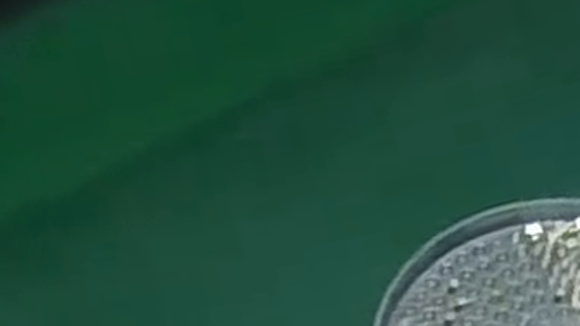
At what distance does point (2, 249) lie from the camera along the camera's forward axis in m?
0.496

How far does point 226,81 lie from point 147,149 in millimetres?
45

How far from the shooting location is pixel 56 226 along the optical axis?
1.648 feet

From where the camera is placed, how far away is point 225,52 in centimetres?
53.1

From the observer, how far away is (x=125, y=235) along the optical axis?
50.6 centimetres

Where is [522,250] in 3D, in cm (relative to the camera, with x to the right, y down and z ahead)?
(7.7, 2.9, 39.6)

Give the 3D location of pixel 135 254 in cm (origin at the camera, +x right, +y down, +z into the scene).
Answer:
(-6.4, 3.8, 50.4)

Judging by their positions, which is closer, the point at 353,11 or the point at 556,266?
the point at 556,266

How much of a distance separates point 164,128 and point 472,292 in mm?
181

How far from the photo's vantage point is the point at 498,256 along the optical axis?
397 mm

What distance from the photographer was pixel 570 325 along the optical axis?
0.376m

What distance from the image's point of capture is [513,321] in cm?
38.1

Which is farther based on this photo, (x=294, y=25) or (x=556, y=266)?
(x=294, y=25)

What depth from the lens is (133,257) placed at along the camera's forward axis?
19.83 inches

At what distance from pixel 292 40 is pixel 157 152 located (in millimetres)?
77

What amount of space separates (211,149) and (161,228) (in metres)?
0.040

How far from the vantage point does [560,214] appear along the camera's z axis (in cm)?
40.0

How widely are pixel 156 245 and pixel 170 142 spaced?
4.6cm

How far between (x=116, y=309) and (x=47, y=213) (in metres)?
0.050

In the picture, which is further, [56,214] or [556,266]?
[56,214]

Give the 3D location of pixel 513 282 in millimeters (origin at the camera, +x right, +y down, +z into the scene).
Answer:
(73, 39, 390)
